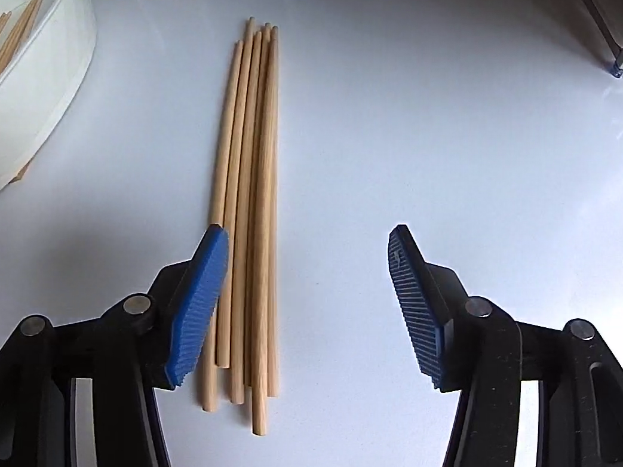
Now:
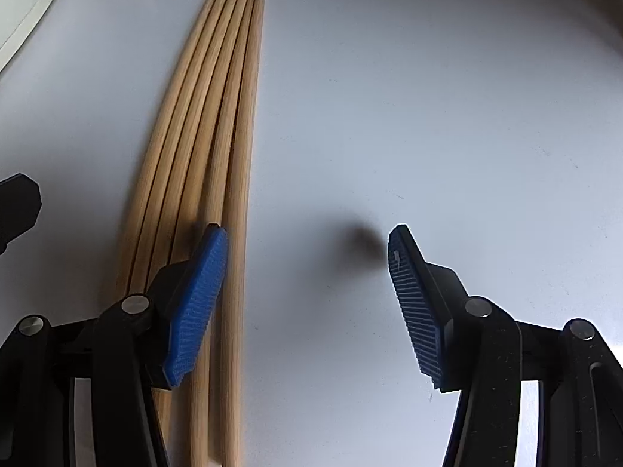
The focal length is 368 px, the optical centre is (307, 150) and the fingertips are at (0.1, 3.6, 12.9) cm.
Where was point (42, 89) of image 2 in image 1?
[100, 135]
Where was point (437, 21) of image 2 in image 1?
[417, 45]
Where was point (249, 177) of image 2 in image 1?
[274, 192]
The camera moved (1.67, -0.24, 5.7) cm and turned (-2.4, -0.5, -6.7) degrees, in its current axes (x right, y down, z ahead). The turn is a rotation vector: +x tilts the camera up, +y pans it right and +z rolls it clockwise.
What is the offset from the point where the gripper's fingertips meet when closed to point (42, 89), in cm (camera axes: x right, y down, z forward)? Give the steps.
In image 1: (100, 135)
Lens distortion: too large to triangulate
Depth by eye: about 17.2 cm
Right of the camera: about -15.5 cm
Down from the camera: about -3.6 cm
From the fingertips = (right, down, depth) - fingertips = (-15.5, -3.6, 17.2) - (0.1, 3.6, 12.9) = (-15.6, -7.2, 4.3) cm
Between the fingers? no
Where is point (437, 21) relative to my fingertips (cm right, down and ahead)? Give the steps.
In image 1: (417, 45)
Lens distortion: too large to triangulate
Depth by eye: about 18.3 cm
Right of the camera: about 7.1 cm
Down from the camera: about -7.0 cm
From the fingertips = (right, down, depth) - fingertips = (7.1, -7.0, 18.3) - (0.1, 3.6, 12.9) = (7.0, -10.6, 5.4) cm
Between the fingers? no
